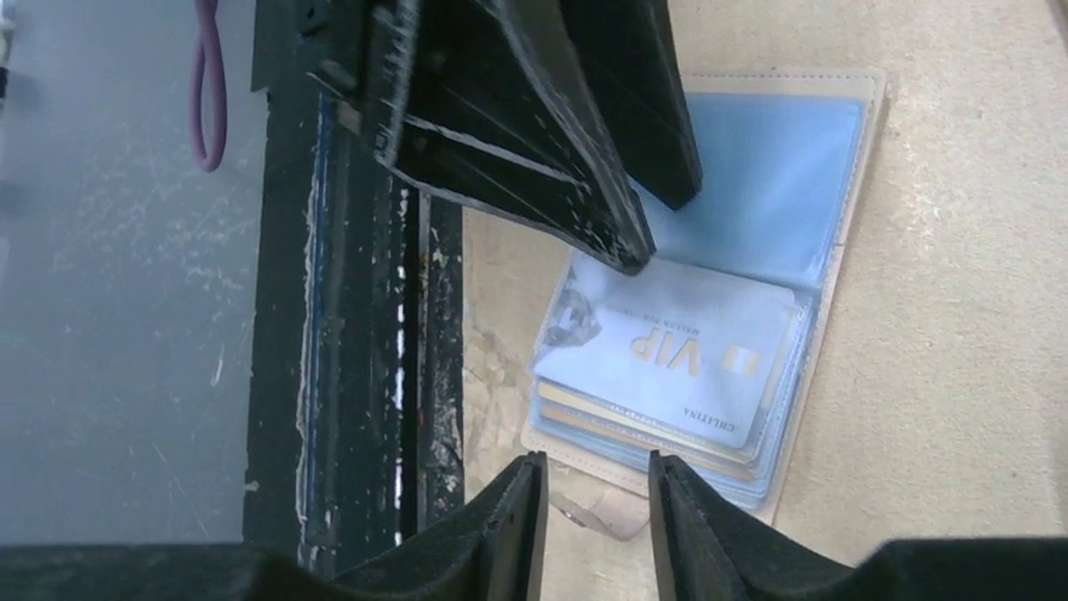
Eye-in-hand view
Can I get the width of the silvery card near 663,337?
Answer: 5.5 centimetres
In this picture, how far from the camera is the card holder near 618,506?
Answer: 23.2 centimetres
